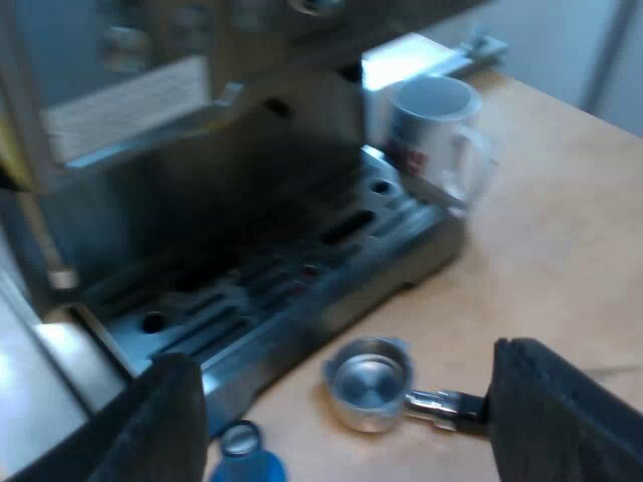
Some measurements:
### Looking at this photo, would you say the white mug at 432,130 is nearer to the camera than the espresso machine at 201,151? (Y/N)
N

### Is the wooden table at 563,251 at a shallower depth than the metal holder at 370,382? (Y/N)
N

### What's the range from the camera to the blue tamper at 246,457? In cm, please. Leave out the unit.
33.9

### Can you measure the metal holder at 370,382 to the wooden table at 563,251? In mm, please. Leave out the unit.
242

